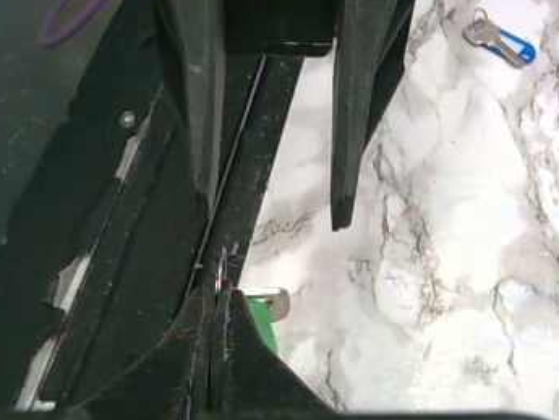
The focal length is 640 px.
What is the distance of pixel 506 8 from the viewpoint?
1.654ft

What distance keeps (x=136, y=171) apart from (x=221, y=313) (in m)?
0.307

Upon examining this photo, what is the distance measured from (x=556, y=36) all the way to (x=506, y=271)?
0.211m

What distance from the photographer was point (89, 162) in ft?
1.387

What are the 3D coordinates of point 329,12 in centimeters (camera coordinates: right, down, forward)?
(1.6, -6.3, 20.5)

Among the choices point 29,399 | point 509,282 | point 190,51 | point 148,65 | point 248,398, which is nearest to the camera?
point 248,398

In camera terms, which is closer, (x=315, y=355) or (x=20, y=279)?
(x=315, y=355)

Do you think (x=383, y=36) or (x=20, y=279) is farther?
(x=20, y=279)

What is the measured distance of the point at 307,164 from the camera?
42.3cm

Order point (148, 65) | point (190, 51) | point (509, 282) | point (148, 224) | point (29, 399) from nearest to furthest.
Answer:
1. point (190, 51)
2. point (29, 399)
3. point (509, 282)
4. point (148, 224)
5. point (148, 65)

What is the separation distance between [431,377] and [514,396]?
0.043 m

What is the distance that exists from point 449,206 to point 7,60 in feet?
1.122

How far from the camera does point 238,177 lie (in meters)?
0.422

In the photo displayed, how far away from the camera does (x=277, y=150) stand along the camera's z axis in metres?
0.435

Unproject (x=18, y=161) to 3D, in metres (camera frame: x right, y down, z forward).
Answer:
(-0.178, -0.033, 0.425)

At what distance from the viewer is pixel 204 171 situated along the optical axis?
0.169 metres

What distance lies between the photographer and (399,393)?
34.0cm

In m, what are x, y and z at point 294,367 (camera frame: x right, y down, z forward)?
(0.008, 0.086, 0.348)

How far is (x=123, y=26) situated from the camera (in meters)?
0.495

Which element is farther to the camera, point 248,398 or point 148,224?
point 148,224

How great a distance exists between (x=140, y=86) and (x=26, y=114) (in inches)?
3.28

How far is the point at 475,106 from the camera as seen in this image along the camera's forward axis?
1.475ft
